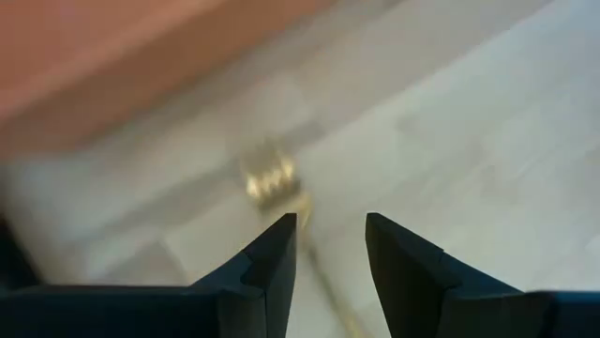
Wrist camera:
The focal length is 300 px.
Comparing the spot at (23,176) with the spot at (464,251), the object at greater depth is the spot at (464,251).
The camera depth at the spot at (312,200) is 16 cm.
Along the camera's viewing axis, the spot at (301,130) is 16 cm out.
